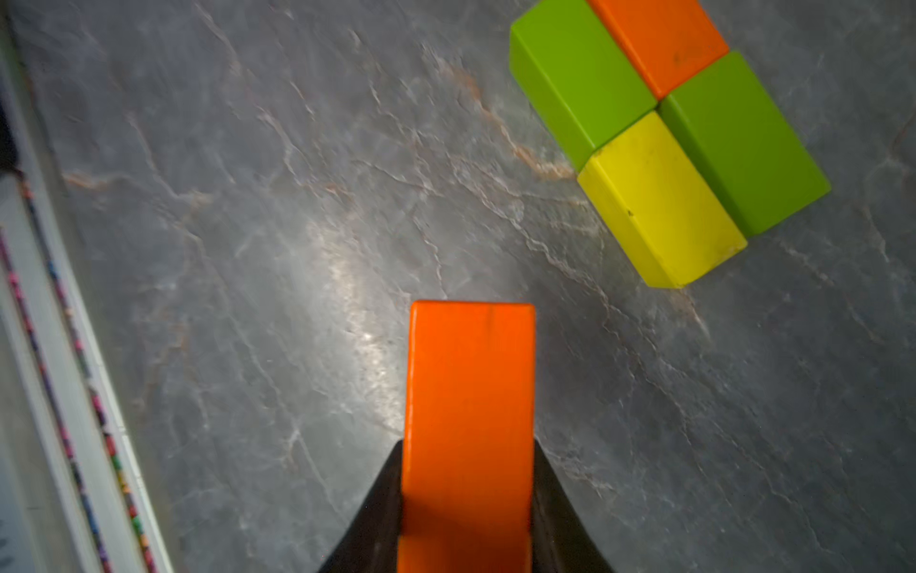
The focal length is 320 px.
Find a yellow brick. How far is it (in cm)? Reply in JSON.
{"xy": [660, 198], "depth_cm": 12.4}
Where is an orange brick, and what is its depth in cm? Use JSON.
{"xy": [660, 45], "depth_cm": 12.6}
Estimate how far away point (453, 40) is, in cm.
16.7
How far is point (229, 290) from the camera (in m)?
0.181
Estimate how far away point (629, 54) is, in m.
0.128
